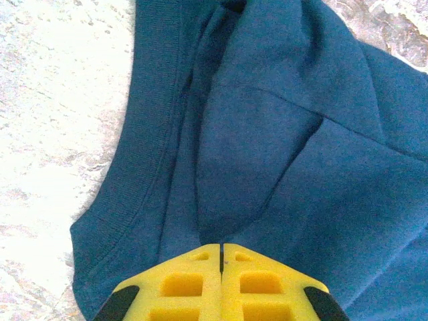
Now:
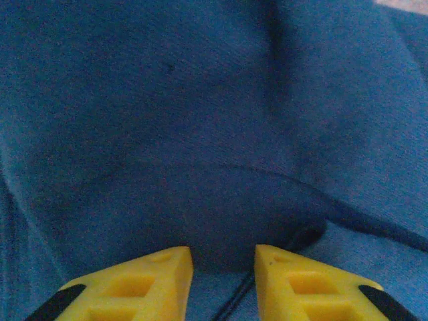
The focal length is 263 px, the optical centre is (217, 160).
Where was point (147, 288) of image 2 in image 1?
on the gripper
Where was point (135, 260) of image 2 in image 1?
on the gripper
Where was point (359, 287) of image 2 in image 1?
on the gripper
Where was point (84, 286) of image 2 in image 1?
on the gripper
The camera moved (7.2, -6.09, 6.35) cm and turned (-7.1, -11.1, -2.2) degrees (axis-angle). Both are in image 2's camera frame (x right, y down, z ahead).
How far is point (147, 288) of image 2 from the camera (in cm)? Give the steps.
Same point in image 1: it moves with the camera, so can't triangulate
Depth ≈ 7.0 cm
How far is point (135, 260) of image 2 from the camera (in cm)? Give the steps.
Same point in image 1: it moves with the camera, so can't triangulate
Depth ≈ 7.7 cm
